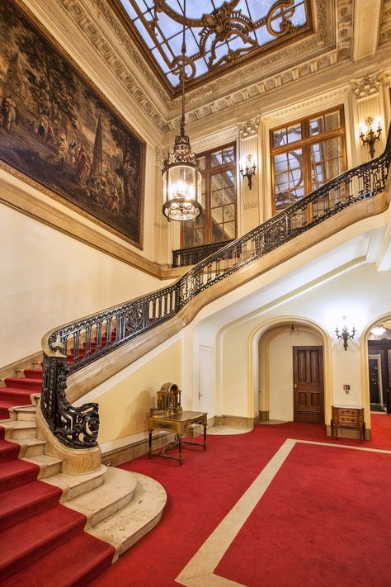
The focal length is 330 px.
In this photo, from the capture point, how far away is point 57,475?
3.17 metres

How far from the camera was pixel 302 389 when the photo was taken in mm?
8695

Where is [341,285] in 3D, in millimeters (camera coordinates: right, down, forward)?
(3253, -184, 7305)

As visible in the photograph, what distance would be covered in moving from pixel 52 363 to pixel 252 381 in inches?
208

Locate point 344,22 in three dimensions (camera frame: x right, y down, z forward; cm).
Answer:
(359, -651, 787)

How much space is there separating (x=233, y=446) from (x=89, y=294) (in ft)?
14.2

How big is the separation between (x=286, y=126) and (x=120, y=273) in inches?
251

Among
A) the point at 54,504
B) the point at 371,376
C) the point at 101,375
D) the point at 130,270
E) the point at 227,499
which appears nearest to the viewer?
the point at 54,504

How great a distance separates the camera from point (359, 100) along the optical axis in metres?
8.23

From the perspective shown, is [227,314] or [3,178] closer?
[3,178]

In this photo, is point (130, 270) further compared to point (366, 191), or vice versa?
point (130, 270)

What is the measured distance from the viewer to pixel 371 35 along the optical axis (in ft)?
25.6

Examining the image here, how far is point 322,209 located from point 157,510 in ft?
26.4

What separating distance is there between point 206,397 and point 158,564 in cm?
499

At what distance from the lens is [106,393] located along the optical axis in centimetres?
466

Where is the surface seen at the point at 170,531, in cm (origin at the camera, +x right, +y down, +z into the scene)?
(-23, 218, 301)

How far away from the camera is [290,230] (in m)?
6.85

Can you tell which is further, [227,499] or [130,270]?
[130,270]

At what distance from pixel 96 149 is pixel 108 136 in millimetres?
714

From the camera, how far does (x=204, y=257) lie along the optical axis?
963 centimetres

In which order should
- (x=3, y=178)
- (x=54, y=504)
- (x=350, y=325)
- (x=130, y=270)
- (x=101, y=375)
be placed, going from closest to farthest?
(x=54, y=504)
(x=101, y=375)
(x=3, y=178)
(x=350, y=325)
(x=130, y=270)

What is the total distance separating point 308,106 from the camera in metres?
9.06

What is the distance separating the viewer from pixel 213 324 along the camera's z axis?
7449 millimetres
